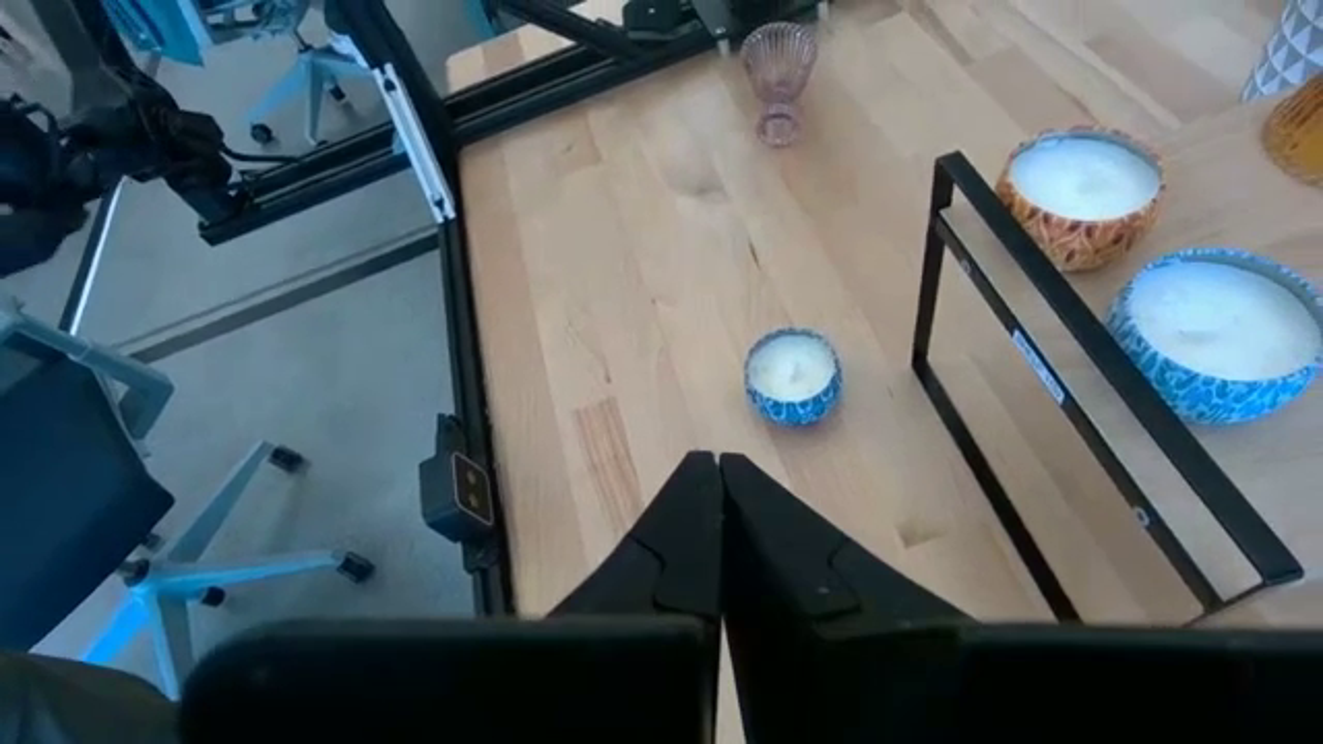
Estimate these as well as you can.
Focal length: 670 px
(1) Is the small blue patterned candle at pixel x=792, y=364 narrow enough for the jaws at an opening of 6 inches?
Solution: yes
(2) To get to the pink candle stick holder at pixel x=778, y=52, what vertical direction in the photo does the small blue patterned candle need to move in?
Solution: up
